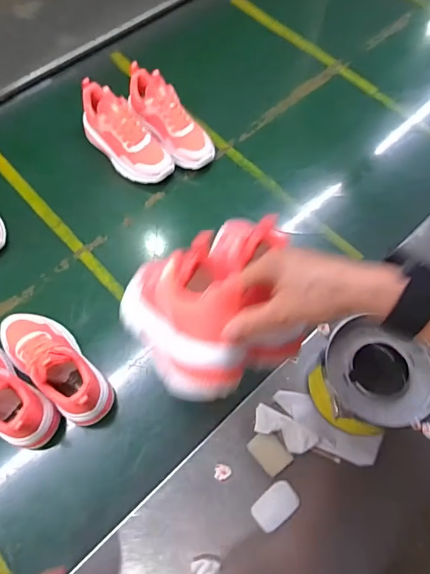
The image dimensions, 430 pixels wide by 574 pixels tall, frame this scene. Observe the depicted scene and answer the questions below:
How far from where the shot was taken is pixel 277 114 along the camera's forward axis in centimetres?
87.7

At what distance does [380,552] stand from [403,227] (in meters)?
0.607

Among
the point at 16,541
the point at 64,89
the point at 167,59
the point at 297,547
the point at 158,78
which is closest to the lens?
the point at 16,541

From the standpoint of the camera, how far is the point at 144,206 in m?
0.776

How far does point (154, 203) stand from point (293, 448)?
0.477 meters

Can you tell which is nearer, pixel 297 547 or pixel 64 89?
pixel 297 547

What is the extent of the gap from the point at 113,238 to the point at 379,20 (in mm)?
1115

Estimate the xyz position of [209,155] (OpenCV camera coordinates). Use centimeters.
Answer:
(-1.1, -24.8, 79.6)

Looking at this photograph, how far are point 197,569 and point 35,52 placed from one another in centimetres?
100.7

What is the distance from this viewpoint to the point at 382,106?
89.6 cm

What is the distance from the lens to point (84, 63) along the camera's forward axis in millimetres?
902

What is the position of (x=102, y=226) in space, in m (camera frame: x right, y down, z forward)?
(-0.204, -0.110, 0.760)

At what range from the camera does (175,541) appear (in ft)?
1.761

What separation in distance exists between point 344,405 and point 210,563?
25.1cm

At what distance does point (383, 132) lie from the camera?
908 mm

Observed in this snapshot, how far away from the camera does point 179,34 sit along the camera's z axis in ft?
3.107

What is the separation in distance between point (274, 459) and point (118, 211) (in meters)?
0.499

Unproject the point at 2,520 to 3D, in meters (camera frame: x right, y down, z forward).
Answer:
(-0.280, 0.308, 0.556)

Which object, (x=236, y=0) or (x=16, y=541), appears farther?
(x=236, y=0)

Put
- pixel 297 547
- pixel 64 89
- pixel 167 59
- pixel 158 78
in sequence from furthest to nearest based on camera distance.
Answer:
pixel 167 59
pixel 64 89
pixel 158 78
pixel 297 547

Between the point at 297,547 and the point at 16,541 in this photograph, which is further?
the point at 297,547

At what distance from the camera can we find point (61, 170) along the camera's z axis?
0.806 meters

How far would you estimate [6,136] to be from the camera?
0.810m
